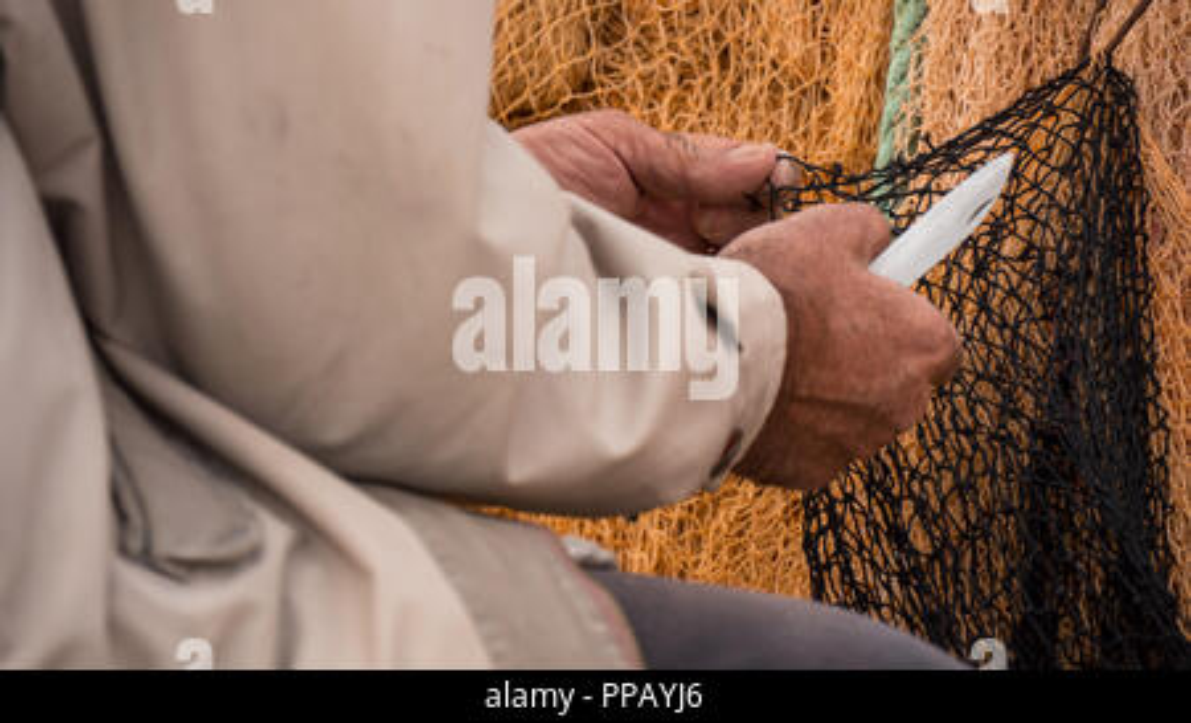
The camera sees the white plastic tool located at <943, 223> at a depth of 0.692 meters.
